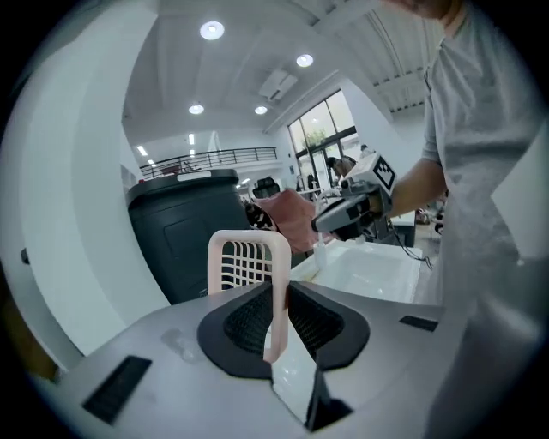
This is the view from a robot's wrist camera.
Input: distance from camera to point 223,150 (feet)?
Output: 17.6 ft
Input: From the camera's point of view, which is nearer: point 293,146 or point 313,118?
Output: Point 313,118
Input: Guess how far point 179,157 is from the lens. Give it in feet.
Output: 14.7 ft
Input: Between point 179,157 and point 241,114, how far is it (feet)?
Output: 10.9 ft
